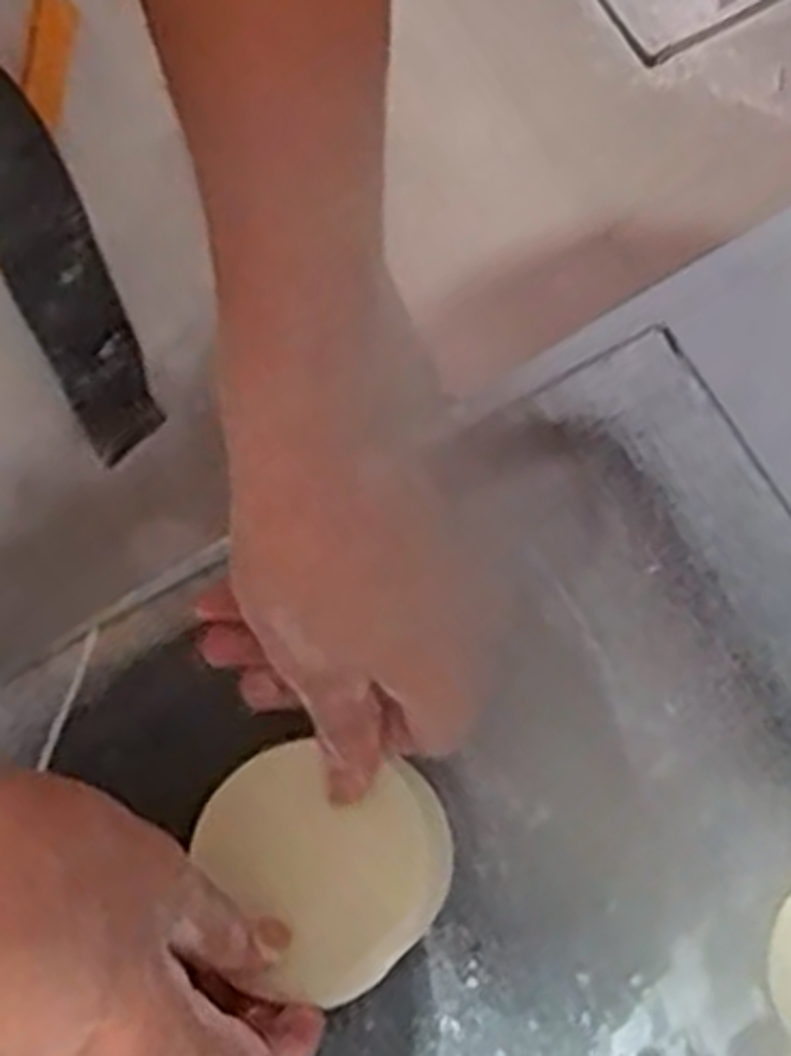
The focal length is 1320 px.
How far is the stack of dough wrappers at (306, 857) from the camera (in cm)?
47.7
